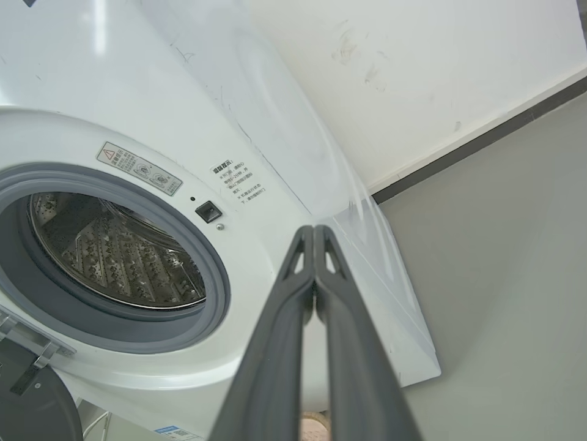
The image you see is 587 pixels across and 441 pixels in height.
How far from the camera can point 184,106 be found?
26.5cm

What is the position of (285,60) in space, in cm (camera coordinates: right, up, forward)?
(-2.0, 42.7, 80.1)

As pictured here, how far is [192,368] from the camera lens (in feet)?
1.787

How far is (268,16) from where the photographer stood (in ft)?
2.448

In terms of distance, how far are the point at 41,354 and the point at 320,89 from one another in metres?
0.834

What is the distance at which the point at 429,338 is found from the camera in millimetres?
563

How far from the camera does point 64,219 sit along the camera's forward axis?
0.656 m

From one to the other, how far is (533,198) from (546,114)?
33.6 centimetres

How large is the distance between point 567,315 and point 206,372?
24.48 inches

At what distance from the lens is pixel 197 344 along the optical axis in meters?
0.504

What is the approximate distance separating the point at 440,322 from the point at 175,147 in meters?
0.583

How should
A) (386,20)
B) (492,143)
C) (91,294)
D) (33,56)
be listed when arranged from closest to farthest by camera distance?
(33,56) < (91,294) < (386,20) < (492,143)

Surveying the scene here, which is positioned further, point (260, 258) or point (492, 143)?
point (492, 143)

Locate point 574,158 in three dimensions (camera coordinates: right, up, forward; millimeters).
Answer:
(655, 145, 644)

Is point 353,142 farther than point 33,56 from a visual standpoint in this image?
Yes

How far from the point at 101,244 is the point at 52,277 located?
0.731 feet

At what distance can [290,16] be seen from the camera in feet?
2.433

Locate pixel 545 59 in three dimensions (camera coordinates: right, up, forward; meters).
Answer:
(0.656, 0.420, 0.721)

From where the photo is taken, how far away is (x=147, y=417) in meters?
0.627

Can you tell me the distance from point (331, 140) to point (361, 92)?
200mm

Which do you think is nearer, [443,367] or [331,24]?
[443,367]

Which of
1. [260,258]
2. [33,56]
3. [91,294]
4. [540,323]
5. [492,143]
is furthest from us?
[492,143]

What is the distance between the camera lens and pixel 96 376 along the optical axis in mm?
554
